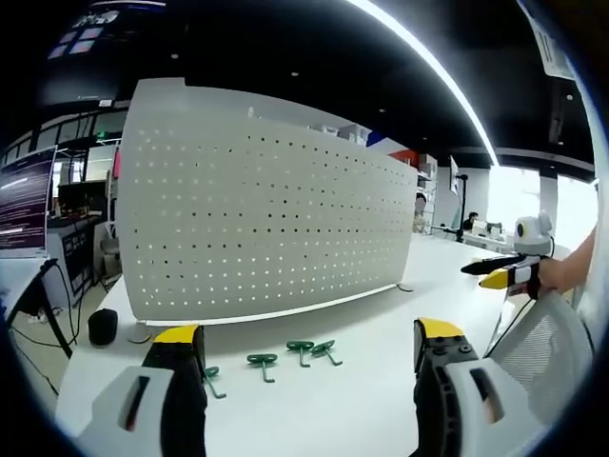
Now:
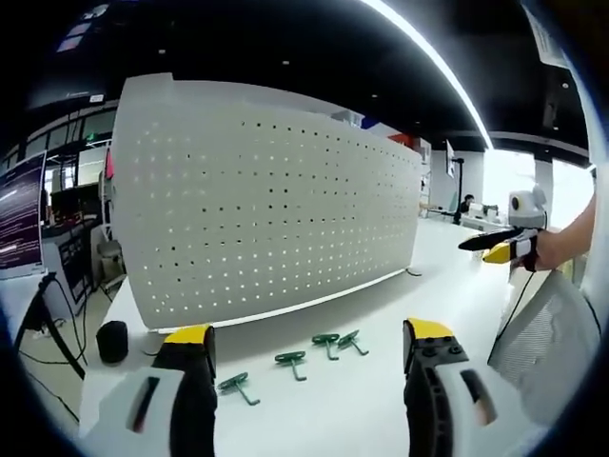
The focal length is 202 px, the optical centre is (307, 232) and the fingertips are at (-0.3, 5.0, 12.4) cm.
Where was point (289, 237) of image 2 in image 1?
[279, 245]
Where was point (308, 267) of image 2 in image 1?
[292, 275]
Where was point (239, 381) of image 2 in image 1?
[209, 375]
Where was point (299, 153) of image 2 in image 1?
[299, 167]
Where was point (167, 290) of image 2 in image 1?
[157, 285]
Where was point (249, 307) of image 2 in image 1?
[232, 309]
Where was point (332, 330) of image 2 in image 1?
[308, 338]
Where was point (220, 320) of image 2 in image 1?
[203, 318]
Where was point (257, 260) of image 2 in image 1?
[243, 264]
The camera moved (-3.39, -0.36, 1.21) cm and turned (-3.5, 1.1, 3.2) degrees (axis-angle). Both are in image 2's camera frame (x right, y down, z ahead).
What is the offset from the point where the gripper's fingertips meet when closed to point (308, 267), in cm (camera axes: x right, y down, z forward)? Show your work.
Match in image 1: (292, 275)
Lens distortion: small
Corrected for the turn = (292, 275) rotated by (3.5, -1.1, -3.2) degrees = (290, 263)
Disparity in x = 290 − 308 = -18 px
Pixels from centre = 290 − 307 = -17 px
Depth = (focal length × move right − pixels from centre × move ahead) / disparity = (202 × (-3.39) − (-17) × 1.21) / (-18) = (-684.78 − (-20.57)) / (-18) = -664.21 / (-18) = 36.9 cm
Right of the camera = (x − centre x) × depth / focal length = (308 − 307) × 36.9 / 202 = 0.2 cm
Down from the camera = (y − centre y) × depth / focal length = (267 − 232) × 36.9 / 202 = 6.4 cm
Offset = (right, down, depth) − fingertips = (0.2, 6.4, 36.9) − (-0.3, 5.0, 12.4) = (0.5, 1.4, 24.5) cm
Between the fingers? no
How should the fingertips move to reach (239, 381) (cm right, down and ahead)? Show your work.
Match in image 1: (209, 375)
Lens distortion: too large to triangulate
Depth ≈ 19.6 cm
Right of the camera ≈ -8.8 cm
Down from the camera ≈ 19.3 cm
Offset = (right, down, depth) − fingertips = (-8.8, 19.3, 19.6) − (-0.3, 5.0, 12.4) = (-8.5, 14.3, 7.2) cm
Between the fingers? no
